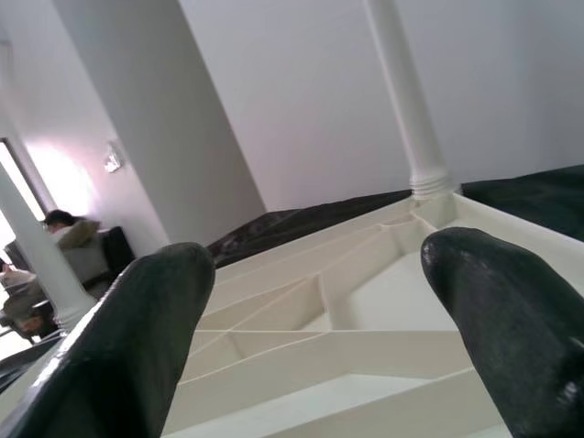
The depth at point column 516, row 339 is 6.5 cm.
Along the camera's viewing axis, point column 540, row 413 is 6.3 cm out.
From the lens, point column 145, row 333 is about 6.4 cm away.
The depth at point column 345, row 348 is 22.4 cm.
The distance from the camera to point column 446, row 291 is 9.1 cm.
The depth at point column 314, row 345 is 22.9 cm.
Point column 198, row 267 is at a depth of 9.3 cm.
